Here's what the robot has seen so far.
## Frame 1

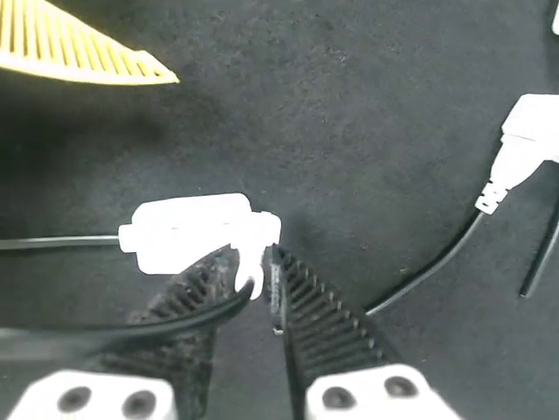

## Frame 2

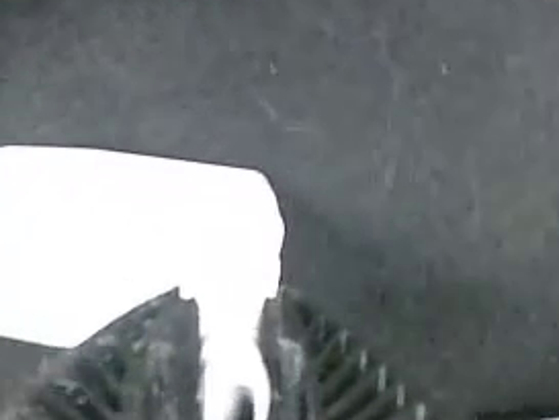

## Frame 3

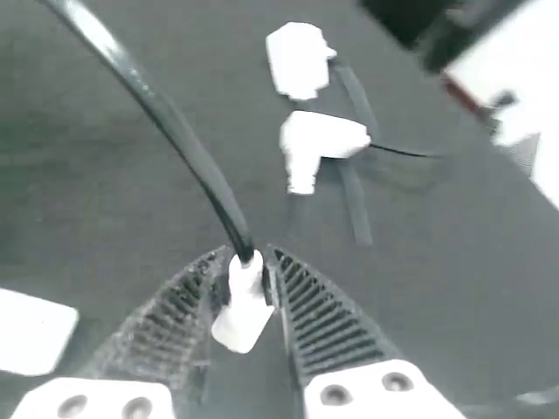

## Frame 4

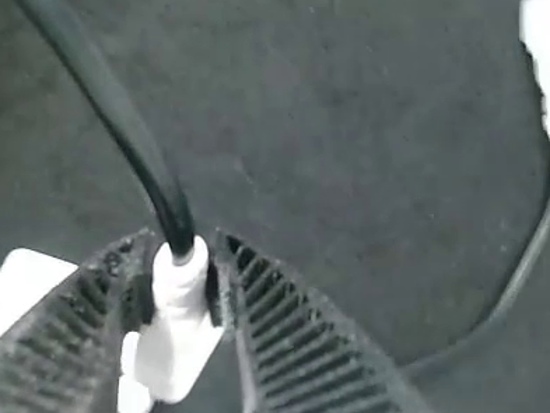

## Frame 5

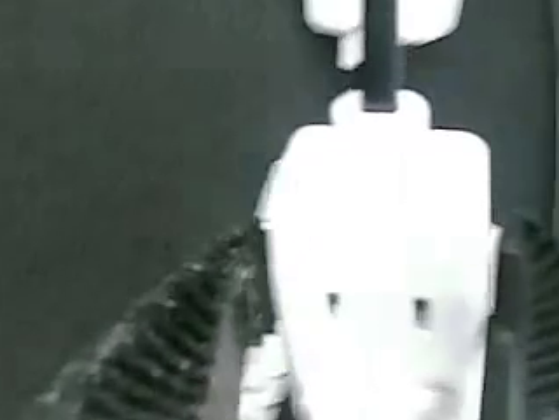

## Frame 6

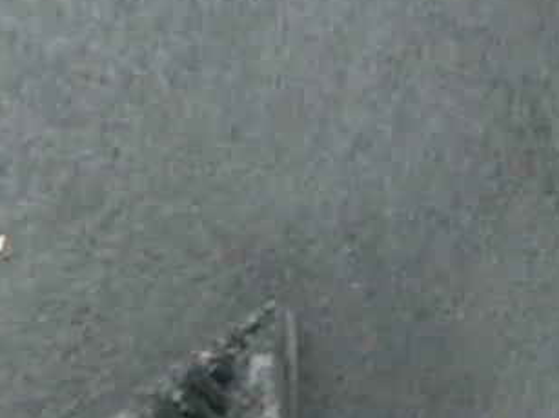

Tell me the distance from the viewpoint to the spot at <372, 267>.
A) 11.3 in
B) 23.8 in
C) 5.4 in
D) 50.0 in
C) 5.4 in
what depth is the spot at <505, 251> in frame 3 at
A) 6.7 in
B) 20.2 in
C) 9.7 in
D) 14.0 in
D) 14.0 in
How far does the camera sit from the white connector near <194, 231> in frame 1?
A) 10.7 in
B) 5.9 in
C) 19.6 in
B) 5.9 in
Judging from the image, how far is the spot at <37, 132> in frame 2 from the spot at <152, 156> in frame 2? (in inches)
0.8 in.
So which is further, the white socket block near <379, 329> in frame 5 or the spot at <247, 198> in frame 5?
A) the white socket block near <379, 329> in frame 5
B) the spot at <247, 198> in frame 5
B) the spot at <247, 198> in frame 5
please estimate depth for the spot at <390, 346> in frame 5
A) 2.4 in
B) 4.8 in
B) 4.8 in
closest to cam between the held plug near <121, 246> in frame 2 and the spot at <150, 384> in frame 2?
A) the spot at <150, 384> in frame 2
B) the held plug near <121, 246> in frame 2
A) the spot at <150, 384> in frame 2
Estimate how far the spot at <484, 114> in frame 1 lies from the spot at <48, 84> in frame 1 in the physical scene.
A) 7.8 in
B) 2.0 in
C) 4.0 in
A) 7.8 in
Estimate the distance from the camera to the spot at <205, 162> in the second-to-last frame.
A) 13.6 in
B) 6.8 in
B) 6.8 in
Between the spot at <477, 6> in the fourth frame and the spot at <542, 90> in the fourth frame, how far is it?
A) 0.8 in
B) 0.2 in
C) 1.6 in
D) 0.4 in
C) 1.6 in
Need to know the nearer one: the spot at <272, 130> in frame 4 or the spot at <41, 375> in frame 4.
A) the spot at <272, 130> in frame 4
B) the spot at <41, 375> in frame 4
B) the spot at <41, 375> in frame 4
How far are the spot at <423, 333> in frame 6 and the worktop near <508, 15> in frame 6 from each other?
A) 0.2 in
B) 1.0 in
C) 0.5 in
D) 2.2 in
D) 2.2 in
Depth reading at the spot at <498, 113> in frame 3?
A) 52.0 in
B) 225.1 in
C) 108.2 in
A) 52.0 in
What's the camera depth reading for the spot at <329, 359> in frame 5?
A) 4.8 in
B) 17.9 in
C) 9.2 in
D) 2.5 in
A) 4.8 in
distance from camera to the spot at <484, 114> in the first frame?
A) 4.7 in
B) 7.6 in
B) 7.6 in
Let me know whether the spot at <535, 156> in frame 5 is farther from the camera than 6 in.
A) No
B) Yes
B) Yes
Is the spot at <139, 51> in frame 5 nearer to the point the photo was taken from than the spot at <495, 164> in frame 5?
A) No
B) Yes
B) Yes
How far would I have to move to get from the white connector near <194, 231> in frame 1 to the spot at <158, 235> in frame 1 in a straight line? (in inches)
0.5 in.
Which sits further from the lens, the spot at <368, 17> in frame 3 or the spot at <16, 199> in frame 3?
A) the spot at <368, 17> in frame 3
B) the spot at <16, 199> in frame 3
A) the spot at <368, 17> in frame 3
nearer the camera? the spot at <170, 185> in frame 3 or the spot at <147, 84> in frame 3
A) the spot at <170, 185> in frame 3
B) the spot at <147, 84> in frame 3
B) the spot at <147, 84> in frame 3
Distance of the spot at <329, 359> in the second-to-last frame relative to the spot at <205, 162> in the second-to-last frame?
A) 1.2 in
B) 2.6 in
B) 2.6 in
